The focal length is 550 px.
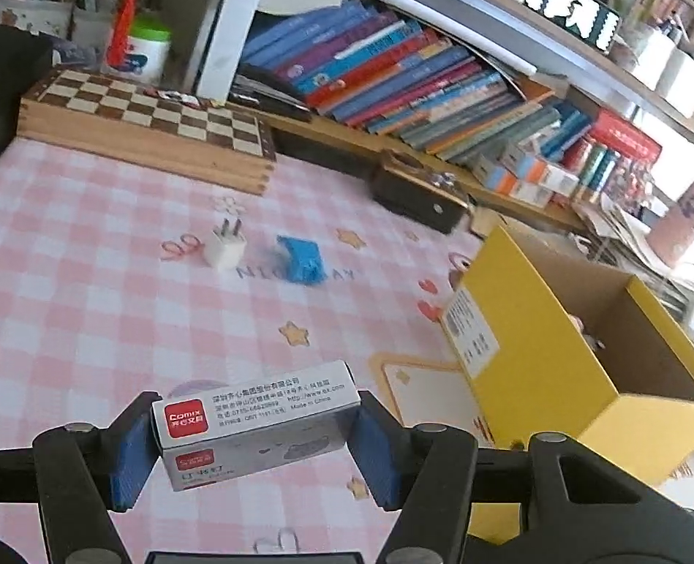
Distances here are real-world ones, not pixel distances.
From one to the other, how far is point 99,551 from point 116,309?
0.343 meters

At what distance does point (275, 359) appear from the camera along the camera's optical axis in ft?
1.328

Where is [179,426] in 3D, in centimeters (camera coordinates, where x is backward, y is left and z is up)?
(-12.2, 3.9, -3.5)

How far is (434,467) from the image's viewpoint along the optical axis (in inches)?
3.54

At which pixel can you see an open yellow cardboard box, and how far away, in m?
[529,329], 0.433 m

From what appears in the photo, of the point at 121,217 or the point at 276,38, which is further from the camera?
the point at 276,38

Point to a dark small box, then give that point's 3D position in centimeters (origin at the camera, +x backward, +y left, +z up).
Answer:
(420, 201), at (-71.8, -9.8, 10.5)

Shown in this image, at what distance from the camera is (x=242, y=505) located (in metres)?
0.295

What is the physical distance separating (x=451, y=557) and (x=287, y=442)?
0.075 m

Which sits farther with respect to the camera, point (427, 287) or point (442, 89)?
point (442, 89)

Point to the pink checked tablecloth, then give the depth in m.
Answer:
(69, 314), 0.346 m

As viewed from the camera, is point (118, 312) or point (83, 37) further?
point (83, 37)

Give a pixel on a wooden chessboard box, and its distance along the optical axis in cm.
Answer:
(149, 128), 53.0 cm

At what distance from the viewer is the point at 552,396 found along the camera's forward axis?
39.1 cm

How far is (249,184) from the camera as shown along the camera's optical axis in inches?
23.33

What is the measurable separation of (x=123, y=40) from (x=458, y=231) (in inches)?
20.83

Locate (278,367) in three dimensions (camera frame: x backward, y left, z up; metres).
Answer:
(-0.401, 0.050, -0.063)

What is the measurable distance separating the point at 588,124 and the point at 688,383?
573 mm

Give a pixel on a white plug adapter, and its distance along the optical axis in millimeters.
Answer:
(226, 249), 456 millimeters

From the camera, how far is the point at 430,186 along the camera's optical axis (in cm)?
71.0

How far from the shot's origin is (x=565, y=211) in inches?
38.07

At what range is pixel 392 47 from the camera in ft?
2.513
